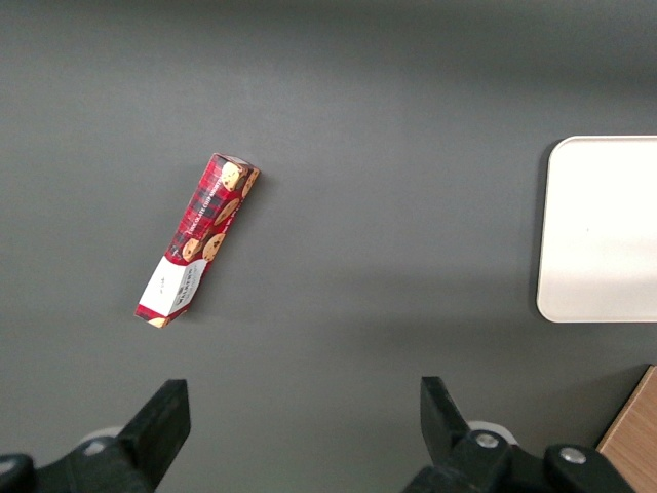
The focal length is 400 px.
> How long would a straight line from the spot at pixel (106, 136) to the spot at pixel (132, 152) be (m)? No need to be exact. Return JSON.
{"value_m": 0.04}
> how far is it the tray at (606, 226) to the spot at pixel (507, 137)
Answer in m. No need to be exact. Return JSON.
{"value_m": 0.19}
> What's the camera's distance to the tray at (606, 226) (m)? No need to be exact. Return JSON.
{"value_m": 0.55}
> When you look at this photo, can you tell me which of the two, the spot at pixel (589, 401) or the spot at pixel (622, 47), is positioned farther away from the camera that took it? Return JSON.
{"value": "spot at pixel (589, 401)"}
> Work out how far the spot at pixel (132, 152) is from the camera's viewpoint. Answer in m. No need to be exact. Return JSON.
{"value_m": 0.52}
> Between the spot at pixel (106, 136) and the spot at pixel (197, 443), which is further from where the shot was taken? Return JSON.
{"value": "spot at pixel (197, 443)"}
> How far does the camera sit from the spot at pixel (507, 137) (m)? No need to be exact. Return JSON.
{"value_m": 0.53}
